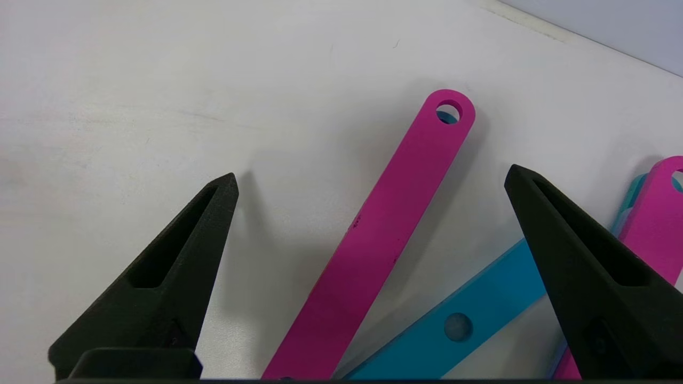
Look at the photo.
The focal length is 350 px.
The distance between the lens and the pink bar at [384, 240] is 120 mm.
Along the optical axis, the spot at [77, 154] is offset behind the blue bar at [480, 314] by 23 mm.
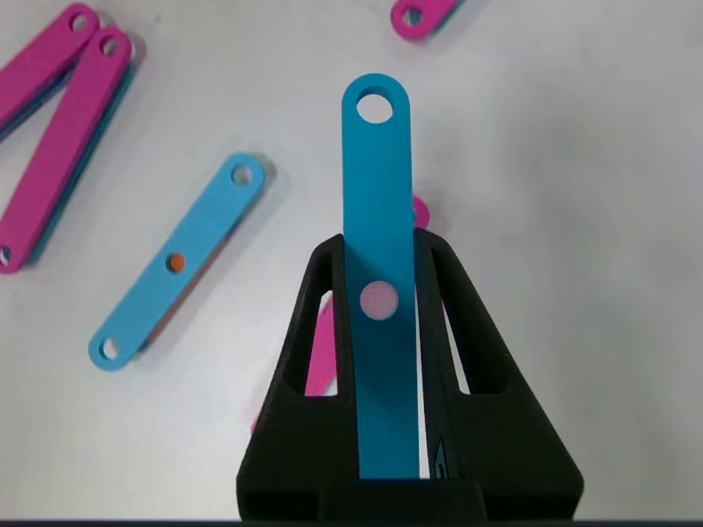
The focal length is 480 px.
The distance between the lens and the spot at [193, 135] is 226 mm.
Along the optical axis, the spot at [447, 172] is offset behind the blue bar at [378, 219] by 91 mm.
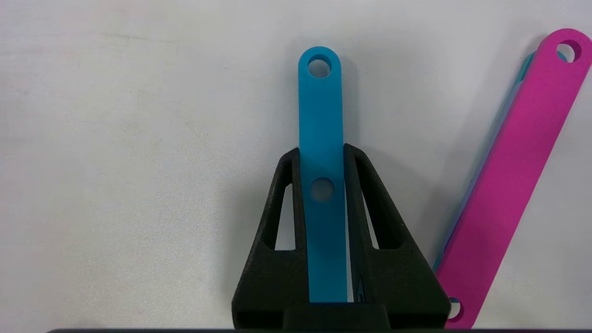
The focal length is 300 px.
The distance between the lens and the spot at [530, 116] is 118 mm.
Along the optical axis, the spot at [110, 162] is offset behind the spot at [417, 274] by 58 mm.
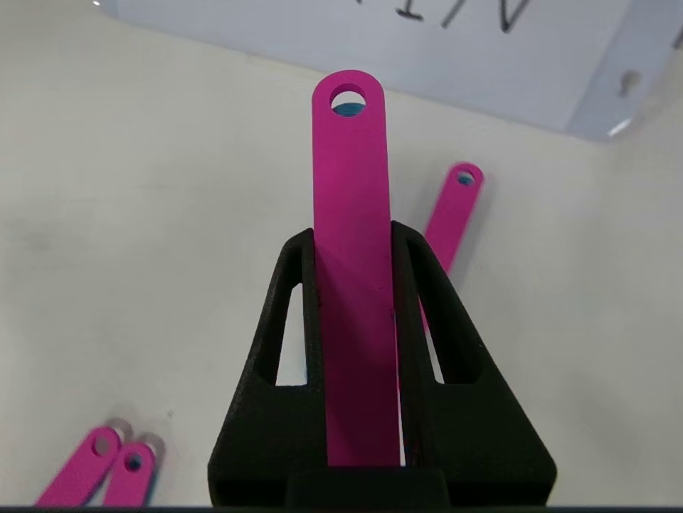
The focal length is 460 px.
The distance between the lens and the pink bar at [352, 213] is 122 mm.
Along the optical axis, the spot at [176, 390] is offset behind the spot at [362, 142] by 119 mm.
